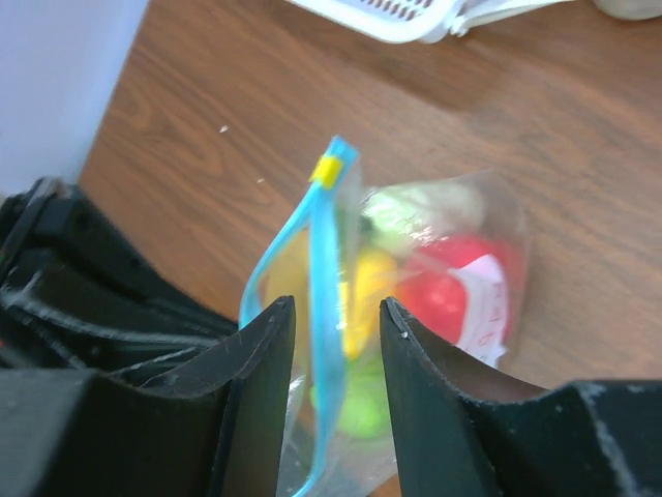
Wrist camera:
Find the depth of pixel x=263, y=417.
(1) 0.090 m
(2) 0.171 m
(1) 0.090 m
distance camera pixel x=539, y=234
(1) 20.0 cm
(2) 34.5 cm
(2) 34.5 cm
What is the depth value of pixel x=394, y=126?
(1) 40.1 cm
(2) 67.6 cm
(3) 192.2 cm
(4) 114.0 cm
(1) 40.1 cm
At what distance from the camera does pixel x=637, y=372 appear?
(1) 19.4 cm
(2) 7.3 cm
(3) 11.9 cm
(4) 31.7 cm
(4) 31.7 cm
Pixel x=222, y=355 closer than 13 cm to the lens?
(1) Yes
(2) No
(1) Yes
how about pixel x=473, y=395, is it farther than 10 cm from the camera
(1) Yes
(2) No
(2) No
